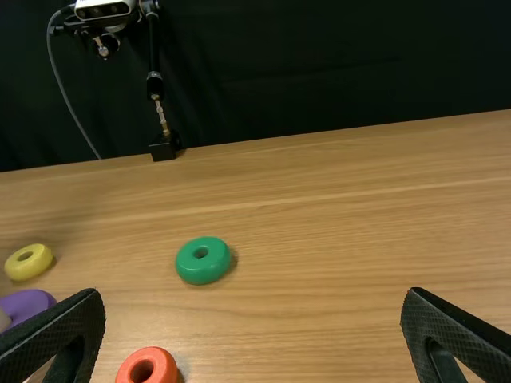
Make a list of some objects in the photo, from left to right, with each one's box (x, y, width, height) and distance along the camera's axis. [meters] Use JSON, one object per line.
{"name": "purple ring", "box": [0, 290, 57, 41], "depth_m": 0.267}
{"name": "yellow ring", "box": [4, 243, 49, 38], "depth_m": 0.355}
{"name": "red ring", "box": [115, 346, 62, 37], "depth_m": 0.226}
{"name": "green ring", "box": [175, 236, 56, 49], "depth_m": 0.312}

